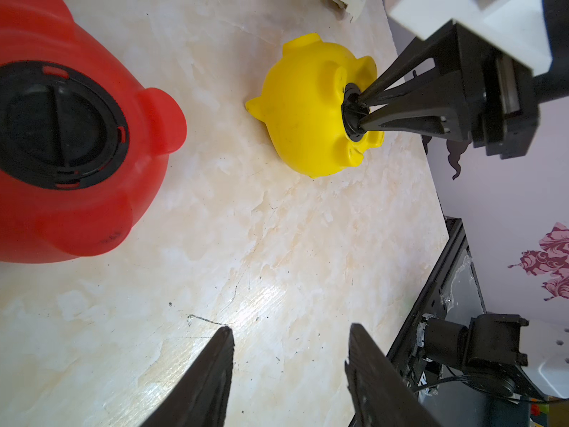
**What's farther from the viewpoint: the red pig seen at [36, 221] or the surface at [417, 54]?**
The surface at [417, 54].

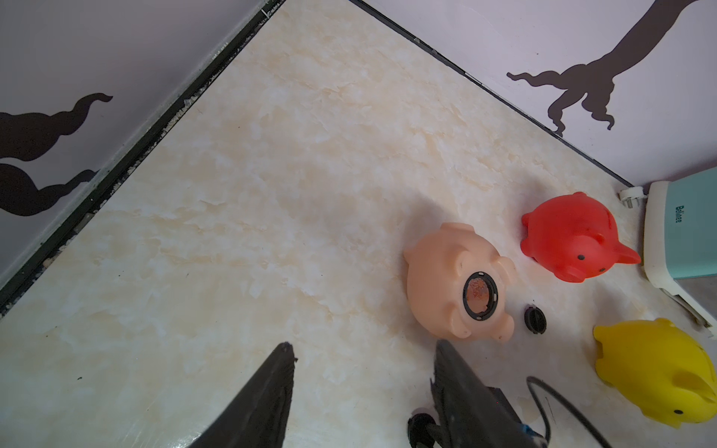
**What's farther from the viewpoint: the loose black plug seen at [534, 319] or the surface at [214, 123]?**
The loose black plug seen at [534, 319].

